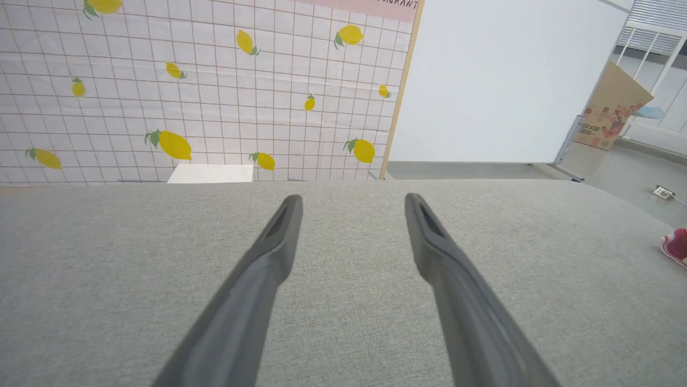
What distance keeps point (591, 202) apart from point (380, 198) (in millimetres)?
406

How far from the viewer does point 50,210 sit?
26.5 cm

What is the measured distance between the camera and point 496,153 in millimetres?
1356

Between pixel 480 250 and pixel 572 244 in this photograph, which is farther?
pixel 572 244

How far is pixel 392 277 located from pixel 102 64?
2.770ft

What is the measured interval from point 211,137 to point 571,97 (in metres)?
1.657

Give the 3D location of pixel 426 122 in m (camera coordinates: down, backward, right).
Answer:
(-0.274, -1.155, 0.370)

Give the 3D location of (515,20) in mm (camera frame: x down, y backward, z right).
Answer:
(-652, -1013, 689)

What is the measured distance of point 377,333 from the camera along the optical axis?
0.187 metres

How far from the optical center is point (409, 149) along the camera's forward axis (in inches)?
47.43

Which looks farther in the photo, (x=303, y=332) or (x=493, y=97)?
(x=493, y=97)

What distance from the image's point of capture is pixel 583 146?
6.535 feet

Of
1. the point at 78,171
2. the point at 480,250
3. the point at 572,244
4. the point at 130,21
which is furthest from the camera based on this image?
the point at 78,171

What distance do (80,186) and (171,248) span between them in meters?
0.210

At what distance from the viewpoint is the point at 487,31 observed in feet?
3.315

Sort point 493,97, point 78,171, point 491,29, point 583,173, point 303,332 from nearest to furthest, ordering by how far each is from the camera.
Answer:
point 303,332, point 78,171, point 491,29, point 493,97, point 583,173

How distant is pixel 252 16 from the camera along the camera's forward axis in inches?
25.90

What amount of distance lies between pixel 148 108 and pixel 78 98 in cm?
16.5

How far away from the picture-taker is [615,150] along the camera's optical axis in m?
2.003

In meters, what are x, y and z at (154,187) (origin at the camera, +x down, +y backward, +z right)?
(0.004, -0.332, -0.243)

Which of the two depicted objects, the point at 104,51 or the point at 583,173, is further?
the point at 583,173

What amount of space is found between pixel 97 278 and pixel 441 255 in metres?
0.259

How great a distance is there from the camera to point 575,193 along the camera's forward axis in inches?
19.32
